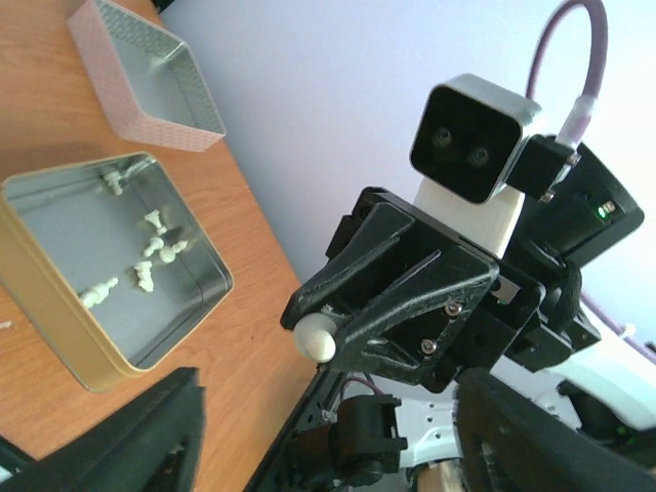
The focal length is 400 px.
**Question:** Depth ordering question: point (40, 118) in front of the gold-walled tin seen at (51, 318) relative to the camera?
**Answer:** Nope

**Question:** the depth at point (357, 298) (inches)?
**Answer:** 7.3

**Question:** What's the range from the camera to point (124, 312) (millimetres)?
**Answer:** 388

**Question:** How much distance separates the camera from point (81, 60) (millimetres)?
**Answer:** 486

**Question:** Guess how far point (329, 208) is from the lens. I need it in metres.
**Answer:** 0.757

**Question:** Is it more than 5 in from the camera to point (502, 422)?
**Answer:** Nope

